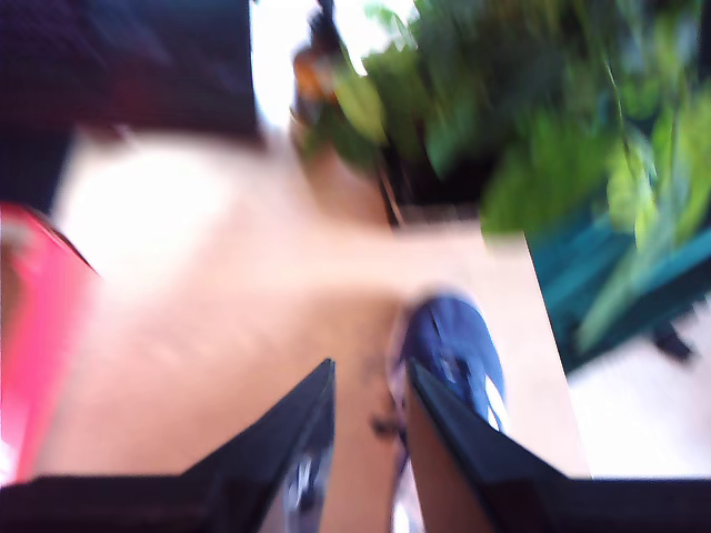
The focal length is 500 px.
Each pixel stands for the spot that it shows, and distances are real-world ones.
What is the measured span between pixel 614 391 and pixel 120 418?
1450mm

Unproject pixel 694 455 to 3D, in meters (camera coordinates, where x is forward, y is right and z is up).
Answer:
(1.433, 0.942, -0.537)

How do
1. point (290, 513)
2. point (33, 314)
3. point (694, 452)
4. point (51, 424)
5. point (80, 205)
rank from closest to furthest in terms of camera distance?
point (290, 513) → point (33, 314) → point (51, 424) → point (80, 205) → point (694, 452)

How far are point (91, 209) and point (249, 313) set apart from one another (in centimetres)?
18.4

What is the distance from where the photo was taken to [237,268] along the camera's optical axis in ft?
1.552

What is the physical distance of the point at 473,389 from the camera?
392mm

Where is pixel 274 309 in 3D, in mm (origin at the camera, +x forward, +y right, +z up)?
(460, -79, -39)

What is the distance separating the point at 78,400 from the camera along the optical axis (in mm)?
408

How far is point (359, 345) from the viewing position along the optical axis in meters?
0.456

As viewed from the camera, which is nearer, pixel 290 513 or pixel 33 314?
pixel 290 513

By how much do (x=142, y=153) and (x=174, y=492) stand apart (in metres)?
0.520

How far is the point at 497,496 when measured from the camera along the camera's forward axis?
0.222ft

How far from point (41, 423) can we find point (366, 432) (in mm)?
255

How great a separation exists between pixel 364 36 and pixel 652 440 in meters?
1.477

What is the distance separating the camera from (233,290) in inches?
18.25

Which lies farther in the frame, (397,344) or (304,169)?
(304,169)

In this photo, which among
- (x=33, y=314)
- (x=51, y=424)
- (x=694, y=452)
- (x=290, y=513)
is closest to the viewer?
(x=290, y=513)

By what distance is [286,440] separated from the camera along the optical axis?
0.291 feet

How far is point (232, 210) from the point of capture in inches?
19.64

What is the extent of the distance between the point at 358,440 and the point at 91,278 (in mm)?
274

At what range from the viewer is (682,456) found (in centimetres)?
142.7

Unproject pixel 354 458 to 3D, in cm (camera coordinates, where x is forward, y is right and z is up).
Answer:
(41.5, -0.6, -15.7)
